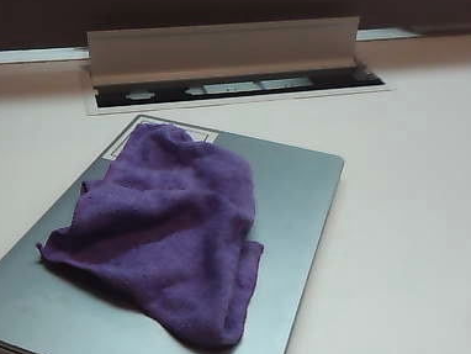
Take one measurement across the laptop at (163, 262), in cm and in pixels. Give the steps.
True span ≈ 22.7 cm
Endpoints: (36, 224), (298, 304)
Span in pixels = √((298 − 36)² + (304 − 224)²) = 274 px
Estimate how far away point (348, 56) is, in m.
0.83
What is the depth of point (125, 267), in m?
0.41
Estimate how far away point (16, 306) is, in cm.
40.2
